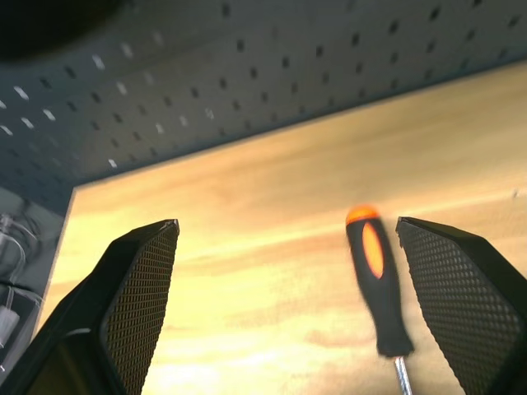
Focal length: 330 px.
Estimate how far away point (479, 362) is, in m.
0.067
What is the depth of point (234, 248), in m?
0.250
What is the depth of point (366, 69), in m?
0.235
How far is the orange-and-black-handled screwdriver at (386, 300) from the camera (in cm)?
17.9
